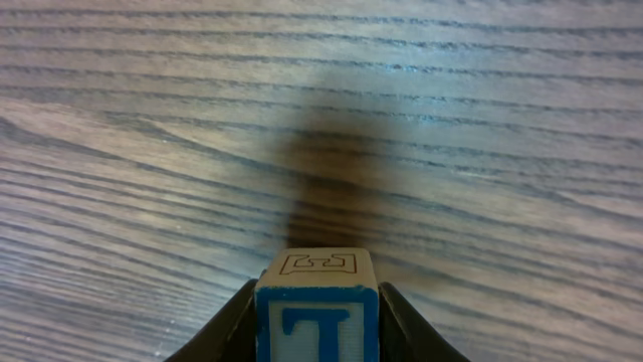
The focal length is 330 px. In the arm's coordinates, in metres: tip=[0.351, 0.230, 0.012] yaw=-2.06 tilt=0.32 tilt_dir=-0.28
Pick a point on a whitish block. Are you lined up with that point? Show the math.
Whitish block: pixel (315, 290)
Where the gripper would land: (317, 299)
Error right in the picture ≈ 0.002 m
Error up in the picture ≈ 0.010 m
Picture right, in the arm's axes = (cos(yaw), sin(yaw)) = (cos(-2.06), sin(-2.06)) = (-0.470, -0.883)
Picture up, in the arm's axes = (-sin(yaw), cos(yaw)) = (0.883, -0.470)
Move = error right × picture right + error up × picture up = 0.002 × (-0.470, -0.883) + 0.010 × (0.883, -0.470) = (0.008, -0.006) m
Target = tip + move = (0.351, 0.230) + (0.008, -0.006) = (0.359, 0.224) m
Distance to move = √(0.008² + (-0.006)²) = 0.010 m
Lined up (within 0.02 m)? 0.010 < 0.02, so yes
